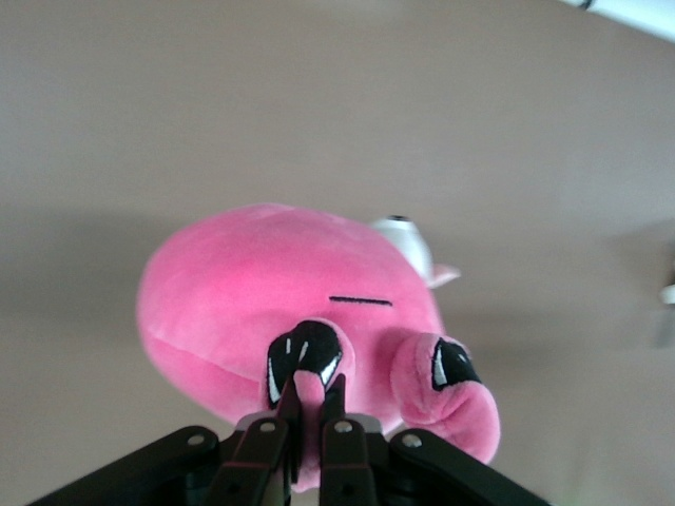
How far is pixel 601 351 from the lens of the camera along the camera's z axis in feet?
2.68

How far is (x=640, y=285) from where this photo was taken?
32.30 inches

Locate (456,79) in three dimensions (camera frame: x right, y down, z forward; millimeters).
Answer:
(173, -267, 611)

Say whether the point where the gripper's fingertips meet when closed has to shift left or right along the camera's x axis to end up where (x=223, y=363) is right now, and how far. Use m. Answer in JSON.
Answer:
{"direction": "left", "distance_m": 0.043}

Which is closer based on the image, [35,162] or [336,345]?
[336,345]

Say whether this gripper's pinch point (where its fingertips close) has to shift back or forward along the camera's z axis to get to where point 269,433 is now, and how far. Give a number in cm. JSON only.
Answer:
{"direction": "back", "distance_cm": 5.0}

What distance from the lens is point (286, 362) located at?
0.499 ft

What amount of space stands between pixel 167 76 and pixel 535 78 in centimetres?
55.4

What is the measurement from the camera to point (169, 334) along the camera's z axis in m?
0.19

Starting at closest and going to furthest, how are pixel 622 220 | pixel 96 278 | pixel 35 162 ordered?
pixel 35 162
pixel 96 278
pixel 622 220

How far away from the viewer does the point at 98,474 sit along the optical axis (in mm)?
95

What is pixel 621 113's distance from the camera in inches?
28.60

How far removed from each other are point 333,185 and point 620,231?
0.58 m

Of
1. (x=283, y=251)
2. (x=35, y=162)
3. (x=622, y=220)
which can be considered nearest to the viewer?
(x=283, y=251)

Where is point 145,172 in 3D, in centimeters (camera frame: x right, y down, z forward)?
(-24.1, -10.5, 50.1)

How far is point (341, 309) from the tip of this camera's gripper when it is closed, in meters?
0.05

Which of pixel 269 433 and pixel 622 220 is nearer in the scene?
pixel 269 433

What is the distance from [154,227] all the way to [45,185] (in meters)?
0.12

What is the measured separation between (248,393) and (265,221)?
0.09m

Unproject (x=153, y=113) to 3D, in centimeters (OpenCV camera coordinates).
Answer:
(-22.7, -17.5, 49.2)

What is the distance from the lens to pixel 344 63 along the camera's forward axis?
553 mm

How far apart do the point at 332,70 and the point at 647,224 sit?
68.7cm

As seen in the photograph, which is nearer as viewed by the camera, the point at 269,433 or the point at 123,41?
the point at 269,433

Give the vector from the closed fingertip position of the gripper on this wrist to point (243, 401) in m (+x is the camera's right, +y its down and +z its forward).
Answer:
(-0.033, 0.002, 0.017)

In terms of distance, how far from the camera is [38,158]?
0.46 m

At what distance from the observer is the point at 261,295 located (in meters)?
0.19
